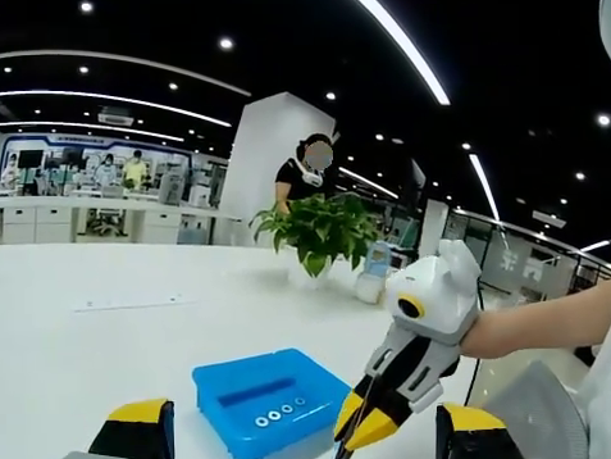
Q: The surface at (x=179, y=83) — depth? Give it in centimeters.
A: Close to 363 centimeters.
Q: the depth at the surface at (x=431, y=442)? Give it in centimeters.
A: Close to 25 centimeters.
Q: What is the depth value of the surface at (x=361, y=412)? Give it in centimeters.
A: It's roughly 19 centimeters from the lens.
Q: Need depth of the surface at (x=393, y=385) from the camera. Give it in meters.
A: It's about 0.20 meters away.
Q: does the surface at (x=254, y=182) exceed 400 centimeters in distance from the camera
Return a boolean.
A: false
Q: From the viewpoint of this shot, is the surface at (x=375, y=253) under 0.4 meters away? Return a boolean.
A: false
